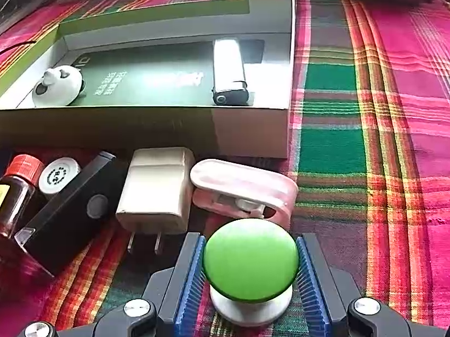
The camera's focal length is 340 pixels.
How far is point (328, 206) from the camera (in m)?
0.160
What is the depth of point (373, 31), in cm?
28.7
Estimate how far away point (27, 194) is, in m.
0.152
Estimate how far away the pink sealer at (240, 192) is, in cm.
14.9
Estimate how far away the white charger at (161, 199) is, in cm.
16.3
